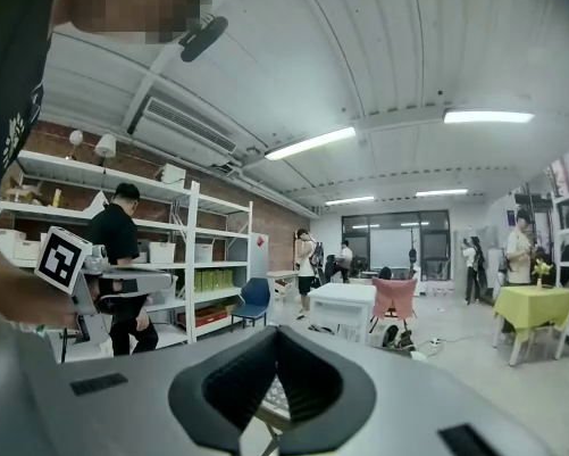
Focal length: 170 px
Question: How far does the camera sit from pixel (254,250) in m? Digits only.
Answer: 2.77

Question: Is pixel (251,158) more remote from the camera than pixel (194,188)? Answer yes or no.
Answer: yes

Question: Check: pixel (384,291) nearer than 0.86 meters to camera? Answer yes or no.
Answer: no

Question: Between pixel (290,314) and pixel (169,208), which is further from where the shot was taken?
Answer: pixel (290,314)

Question: Any idea how far pixel (402,291) is from pixel (194,188) in m? Digits only.
Answer: 2.96

Question: Are the camera and pixel (402,291) separated by more than 3 meters? Answer yes or no.
Answer: no

